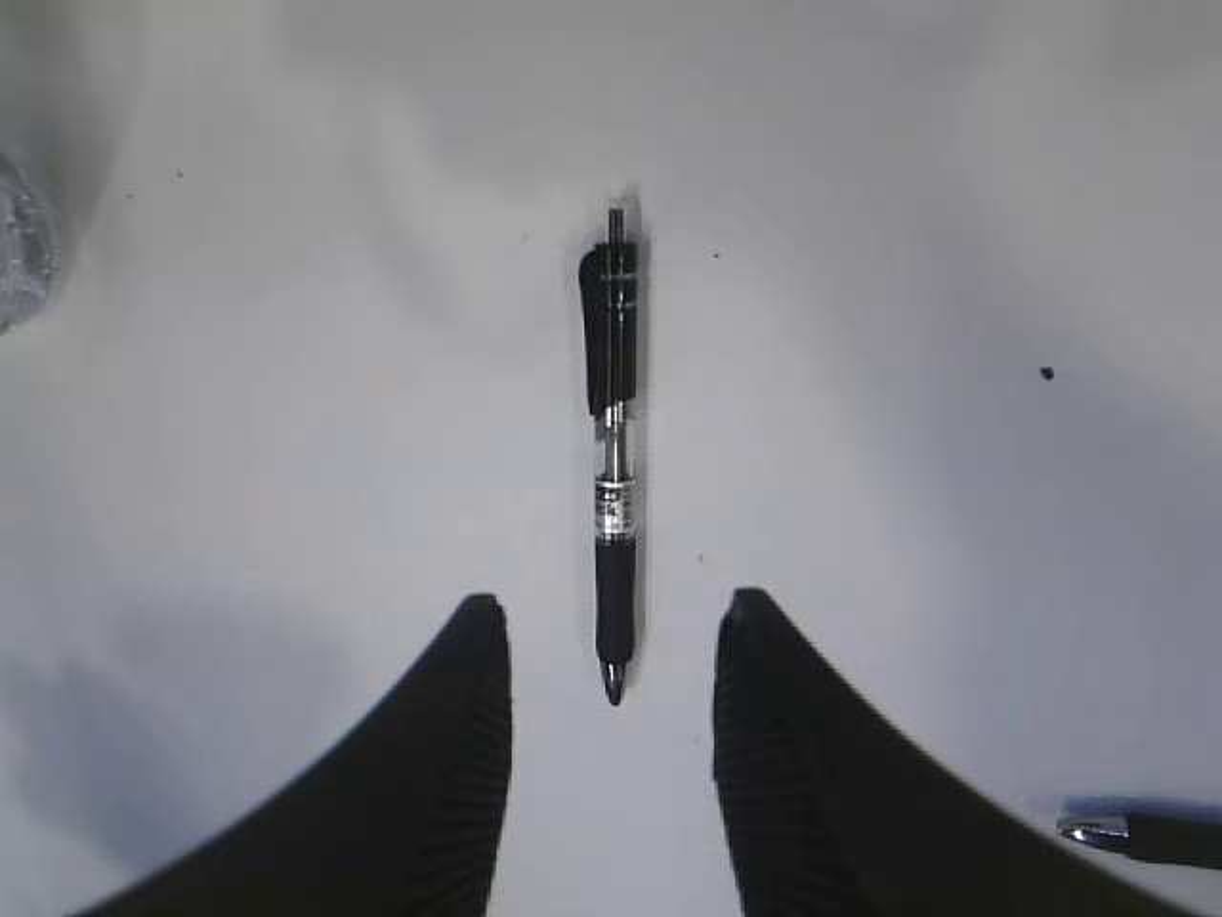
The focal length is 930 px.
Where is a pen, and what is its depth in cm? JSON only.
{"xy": [608, 268], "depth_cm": 24.5}
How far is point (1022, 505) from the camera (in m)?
0.23
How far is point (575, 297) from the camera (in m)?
0.26
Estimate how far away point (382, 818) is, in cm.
7.1
